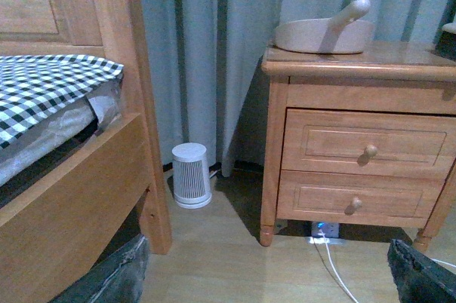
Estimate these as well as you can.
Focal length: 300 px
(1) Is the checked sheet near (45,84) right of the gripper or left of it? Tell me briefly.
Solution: To grasp the checked sheet near (45,84), the jaws have to slide left.
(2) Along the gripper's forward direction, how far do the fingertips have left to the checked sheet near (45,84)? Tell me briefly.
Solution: The gripper's remaining advance to be level with the checked sheet near (45,84) is 34.1cm.
